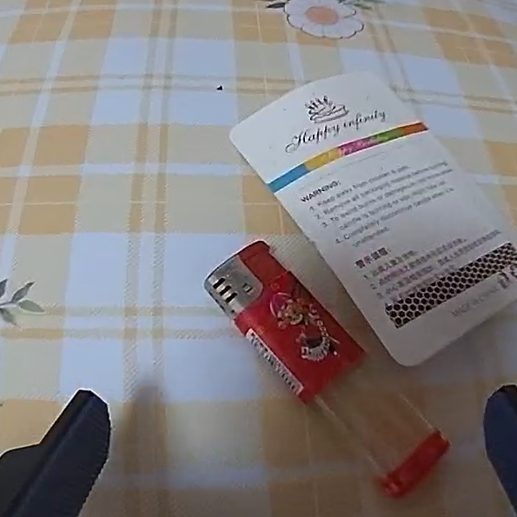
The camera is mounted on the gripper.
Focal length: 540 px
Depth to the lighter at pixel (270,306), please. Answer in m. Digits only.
0.150

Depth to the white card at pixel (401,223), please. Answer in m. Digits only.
0.169

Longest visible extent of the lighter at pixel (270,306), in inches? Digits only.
3.3

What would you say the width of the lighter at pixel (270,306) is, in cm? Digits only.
2.2

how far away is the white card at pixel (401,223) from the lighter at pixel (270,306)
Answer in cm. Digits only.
5.1

